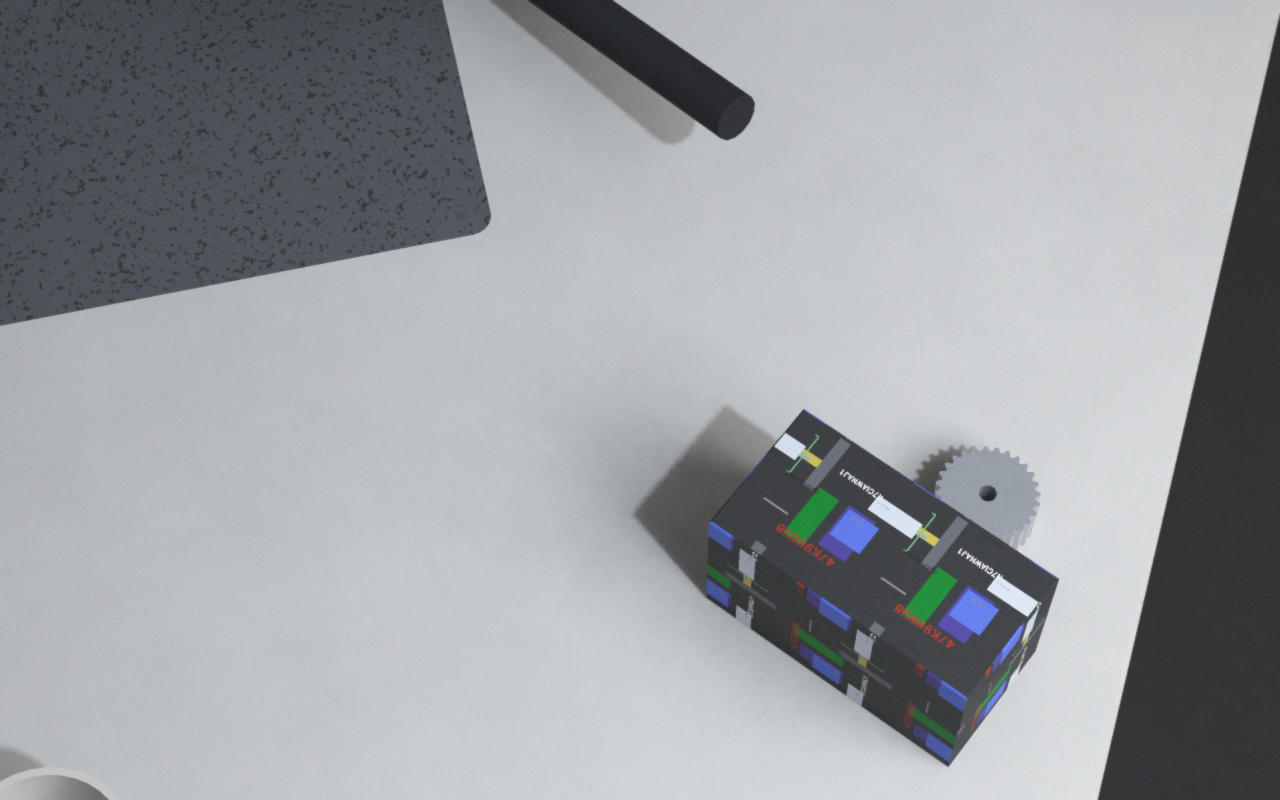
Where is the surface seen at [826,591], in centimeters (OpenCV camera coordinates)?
(7.1, 7.3, 100.7)

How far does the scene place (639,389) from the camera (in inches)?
44.60

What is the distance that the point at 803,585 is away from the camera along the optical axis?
1008 millimetres

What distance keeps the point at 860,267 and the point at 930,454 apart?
0.313ft

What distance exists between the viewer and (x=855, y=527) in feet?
3.344

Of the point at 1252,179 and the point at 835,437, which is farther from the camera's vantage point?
the point at 1252,179

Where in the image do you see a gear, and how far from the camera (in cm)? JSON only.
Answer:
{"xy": [992, 493], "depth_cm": 109.1}

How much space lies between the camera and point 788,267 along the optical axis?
1160 mm

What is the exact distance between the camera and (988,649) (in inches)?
39.19

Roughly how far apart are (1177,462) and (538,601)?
0.981 metres

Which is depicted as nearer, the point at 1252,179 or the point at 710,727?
the point at 710,727

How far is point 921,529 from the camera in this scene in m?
1.019

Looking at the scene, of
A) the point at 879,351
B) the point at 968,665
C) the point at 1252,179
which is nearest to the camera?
the point at 968,665

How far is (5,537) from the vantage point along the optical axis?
1.103m

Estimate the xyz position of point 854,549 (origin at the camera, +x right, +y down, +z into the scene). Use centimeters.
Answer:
(8.3, 5.8, 101.5)

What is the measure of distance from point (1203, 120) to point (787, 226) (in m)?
0.197

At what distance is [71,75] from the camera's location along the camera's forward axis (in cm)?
121.1

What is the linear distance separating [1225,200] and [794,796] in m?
0.341
